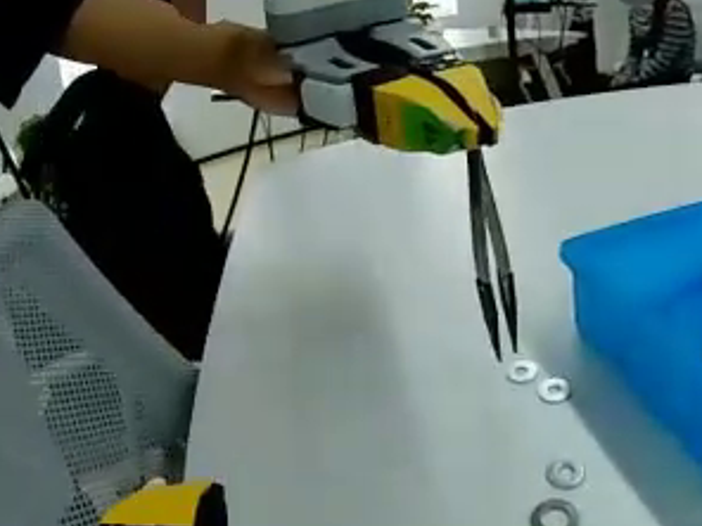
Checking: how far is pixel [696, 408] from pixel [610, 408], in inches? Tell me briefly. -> The straight-line distance between pixel [696, 408] and pixel [610, 408] is 2.1 inches.
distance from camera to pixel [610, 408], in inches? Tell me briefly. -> The depth at pixel [610, 408] is 7.8 inches.
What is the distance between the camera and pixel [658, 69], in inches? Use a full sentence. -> From where the picture was taken, pixel [658, 69] is about 67.6 inches away.
